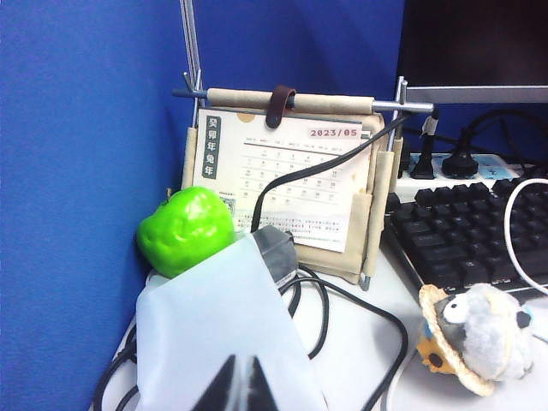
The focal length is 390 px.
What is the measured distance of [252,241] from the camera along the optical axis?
1.033 ft

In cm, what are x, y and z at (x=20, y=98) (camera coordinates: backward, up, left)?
(-19.3, 5.3, 12.9)

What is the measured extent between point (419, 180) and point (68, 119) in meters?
0.36

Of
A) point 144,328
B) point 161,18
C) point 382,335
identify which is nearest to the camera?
point 144,328

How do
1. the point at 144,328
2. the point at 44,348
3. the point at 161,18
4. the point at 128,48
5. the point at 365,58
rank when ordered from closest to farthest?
the point at 44,348
the point at 144,328
the point at 128,48
the point at 161,18
the point at 365,58

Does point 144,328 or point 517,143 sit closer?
point 144,328

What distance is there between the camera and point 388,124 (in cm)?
31.6

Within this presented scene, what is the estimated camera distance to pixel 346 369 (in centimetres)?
27.4

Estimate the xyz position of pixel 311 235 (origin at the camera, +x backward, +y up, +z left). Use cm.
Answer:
(-35.2, -2.7, -2.7)

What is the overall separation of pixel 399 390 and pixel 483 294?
83 millimetres

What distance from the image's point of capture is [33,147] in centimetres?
20.3

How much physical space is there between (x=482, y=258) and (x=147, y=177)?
0.30 meters

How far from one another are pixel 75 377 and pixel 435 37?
384 millimetres

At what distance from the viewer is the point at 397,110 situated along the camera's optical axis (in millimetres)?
322

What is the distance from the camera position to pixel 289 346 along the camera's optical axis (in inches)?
8.95

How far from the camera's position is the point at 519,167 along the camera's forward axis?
0.53 metres

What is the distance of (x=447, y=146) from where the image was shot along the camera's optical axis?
0.52m

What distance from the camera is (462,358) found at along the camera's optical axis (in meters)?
0.24

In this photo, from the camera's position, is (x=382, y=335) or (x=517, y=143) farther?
(x=517, y=143)

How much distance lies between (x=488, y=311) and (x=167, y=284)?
21.3 centimetres

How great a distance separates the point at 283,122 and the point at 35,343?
24.6 centimetres

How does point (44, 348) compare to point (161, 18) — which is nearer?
point (44, 348)

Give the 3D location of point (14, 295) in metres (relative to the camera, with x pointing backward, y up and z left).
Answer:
(-0.188, -0.043, 0.129)
